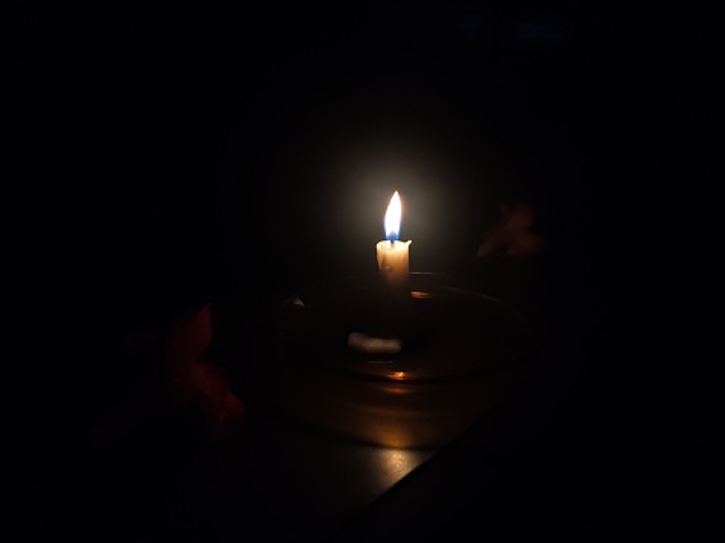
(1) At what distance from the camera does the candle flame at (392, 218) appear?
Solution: 0.587 m
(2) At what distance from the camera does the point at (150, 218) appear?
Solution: 0.677 m
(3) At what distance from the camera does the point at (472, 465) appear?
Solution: 0.518 m
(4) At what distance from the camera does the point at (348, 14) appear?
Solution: 0.757 m
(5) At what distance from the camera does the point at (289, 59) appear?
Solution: 0.746 m
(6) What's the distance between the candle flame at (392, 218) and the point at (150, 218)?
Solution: 0.183 m
